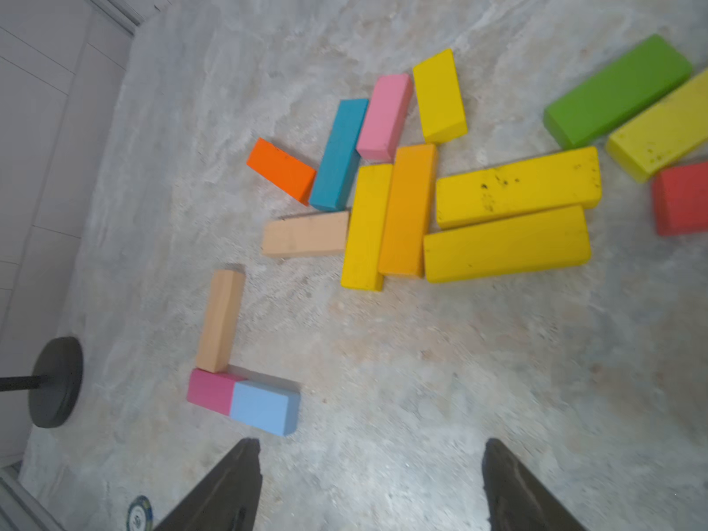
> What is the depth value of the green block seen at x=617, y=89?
167mm
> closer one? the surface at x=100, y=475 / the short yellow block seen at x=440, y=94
the short yellow block seen at x=440, y=94
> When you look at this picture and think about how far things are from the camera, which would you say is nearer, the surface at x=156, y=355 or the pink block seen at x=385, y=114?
the pink block seen at x=385, y=114
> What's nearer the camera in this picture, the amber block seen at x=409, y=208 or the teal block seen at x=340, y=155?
the amber block
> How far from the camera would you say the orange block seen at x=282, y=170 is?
289mm
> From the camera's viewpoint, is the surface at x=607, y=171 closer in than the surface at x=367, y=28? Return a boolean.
true
